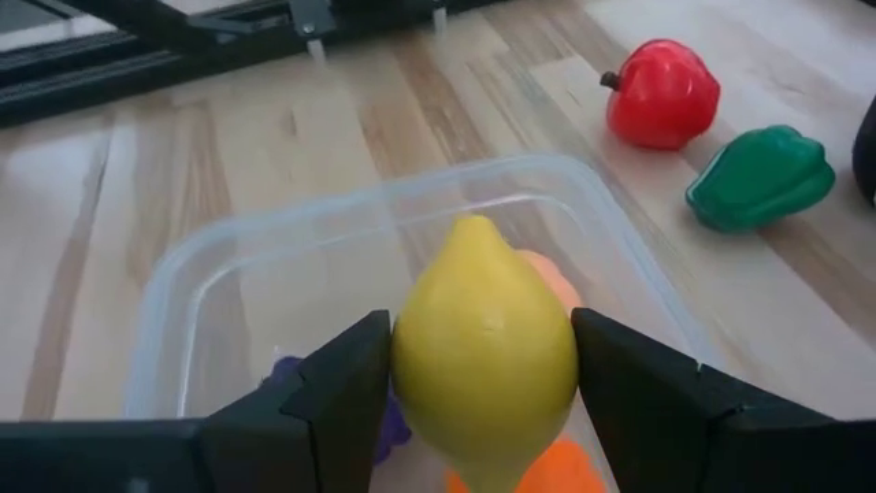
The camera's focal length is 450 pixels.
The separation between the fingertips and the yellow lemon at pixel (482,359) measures 2.3 cm.
